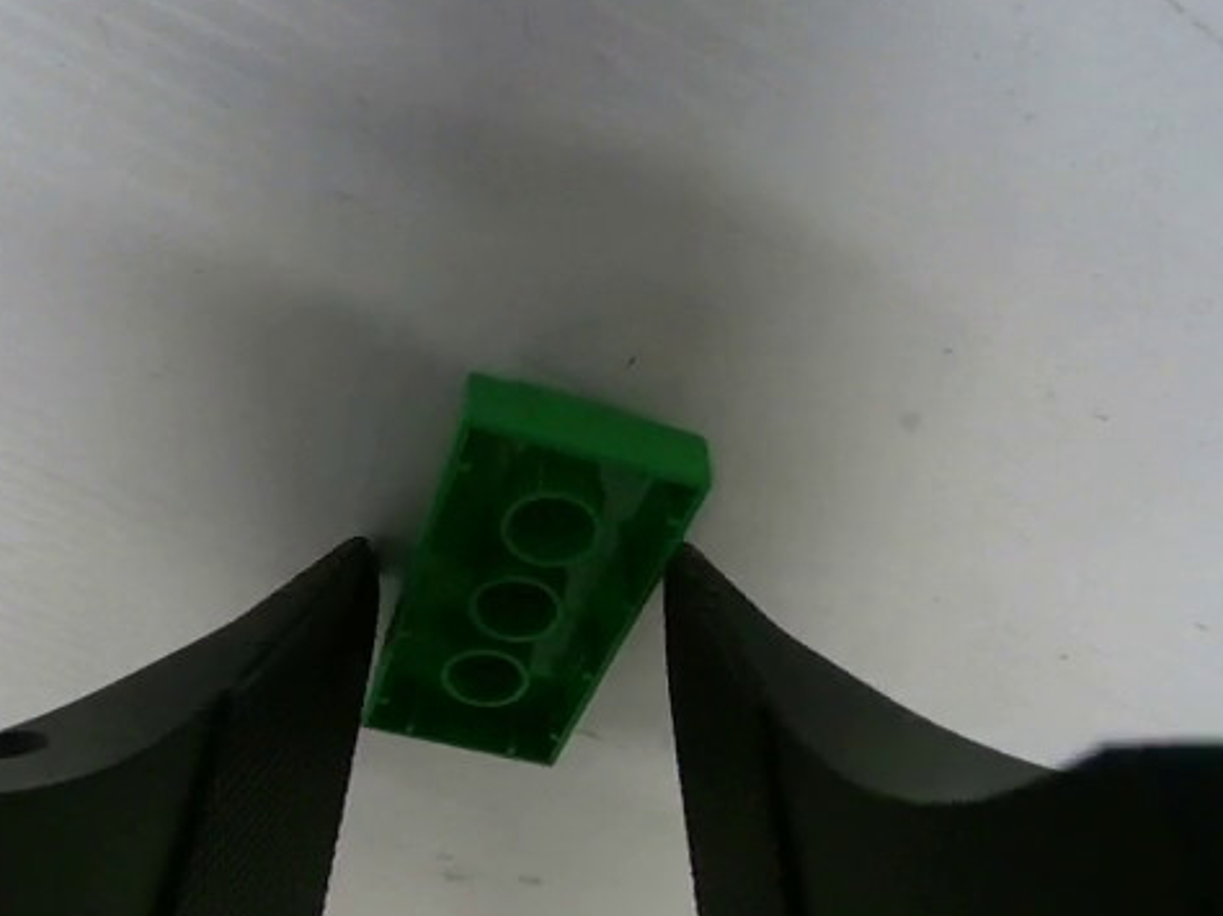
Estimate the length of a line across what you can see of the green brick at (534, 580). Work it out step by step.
Actual span ≈ 3.1 cm
Opposite edges: (421, 544), (635, 613)
Span in the image = √((635 - 421)² + (613 - 544)²) = 225 px
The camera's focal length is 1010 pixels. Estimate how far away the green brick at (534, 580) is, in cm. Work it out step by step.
Depth = focal length × actual span / span in the image = 1010 × 3.1 / 225 = 13.9 cm
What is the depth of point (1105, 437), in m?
0.134
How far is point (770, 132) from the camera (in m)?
0.109
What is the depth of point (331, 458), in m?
0.138
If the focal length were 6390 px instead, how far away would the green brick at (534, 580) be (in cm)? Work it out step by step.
Depth = focal length × actual span / span in the image = 6390 × 3.1 / 225 = 88.0 cm
